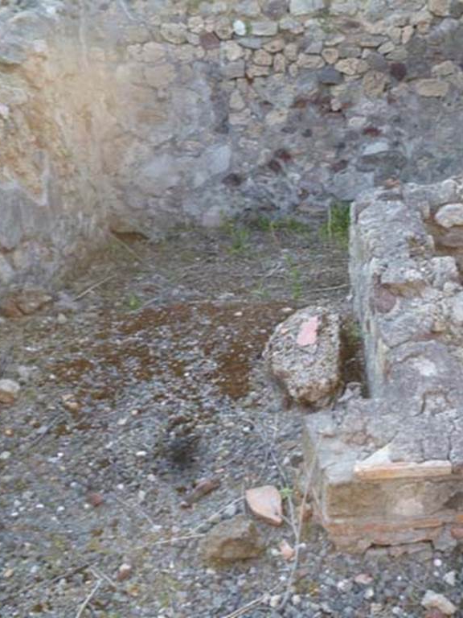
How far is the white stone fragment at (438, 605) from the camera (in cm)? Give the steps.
Opposite edges: (421, 604), (454, 604)
Actual span ≈ 8.6 cm
Span in the image = 454 - 421 = 33 px
Focal length ≈ 770 px
Distance from the camera = focal length × actual span / span in the image = 770 × 8.6 / 33 = 200.7 cm
